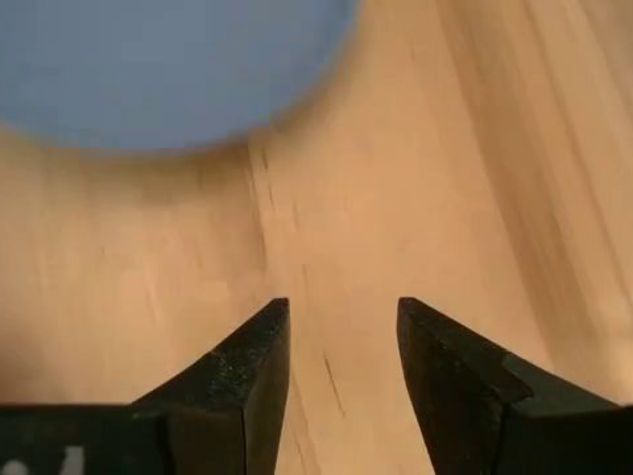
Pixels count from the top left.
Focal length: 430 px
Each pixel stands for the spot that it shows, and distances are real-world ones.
* **line length point (x=418, y=343) to point (x=358, y=362):** 9 cm
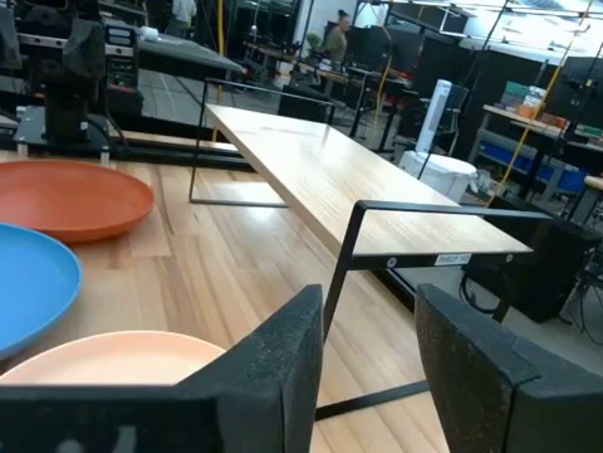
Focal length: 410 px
* **line length point (x=302, y=282) to point (x=391, y=40):** 299 cm
